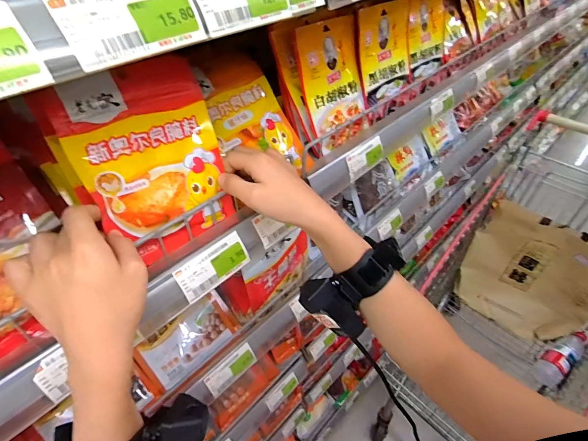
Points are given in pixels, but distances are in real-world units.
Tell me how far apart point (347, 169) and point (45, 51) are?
1.213 feet

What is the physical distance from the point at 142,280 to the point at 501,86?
3.761 ft

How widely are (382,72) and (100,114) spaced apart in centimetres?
39.6

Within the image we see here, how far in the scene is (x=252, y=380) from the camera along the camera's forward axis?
661 millimetres

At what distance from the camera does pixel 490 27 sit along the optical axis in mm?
723

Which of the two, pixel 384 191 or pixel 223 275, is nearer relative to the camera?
pixel 223 275

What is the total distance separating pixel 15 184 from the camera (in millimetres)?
273

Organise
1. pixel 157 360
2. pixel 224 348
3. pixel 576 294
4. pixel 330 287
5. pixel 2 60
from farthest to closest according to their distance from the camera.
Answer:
pixel 576 294 > pixel 224 348 > pixel 157 360 > pixel 330 287 > pixel 2 60

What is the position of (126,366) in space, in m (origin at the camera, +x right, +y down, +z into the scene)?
(-0.117, 0.102, 0.237)

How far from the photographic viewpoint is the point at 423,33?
0.555 meters

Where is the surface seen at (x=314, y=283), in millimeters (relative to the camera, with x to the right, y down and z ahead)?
(19, 62, 342)

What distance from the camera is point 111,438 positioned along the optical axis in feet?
0.772

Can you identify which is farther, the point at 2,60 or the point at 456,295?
the point at 456,295

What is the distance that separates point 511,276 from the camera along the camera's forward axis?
113.0cm

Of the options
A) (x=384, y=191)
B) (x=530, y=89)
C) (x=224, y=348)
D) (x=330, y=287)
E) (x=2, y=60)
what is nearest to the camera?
(x=2, y=60)

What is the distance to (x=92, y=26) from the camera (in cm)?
18.2

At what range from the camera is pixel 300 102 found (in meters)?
0.440

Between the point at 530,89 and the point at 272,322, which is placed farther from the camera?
the point at 530,89

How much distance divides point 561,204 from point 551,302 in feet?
0.983

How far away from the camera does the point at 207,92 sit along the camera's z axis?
0.383 meters

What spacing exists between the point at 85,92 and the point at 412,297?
339mm

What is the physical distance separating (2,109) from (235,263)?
0.253m

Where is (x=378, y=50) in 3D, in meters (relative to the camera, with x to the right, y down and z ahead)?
(0.120, -0.243, 0.496)
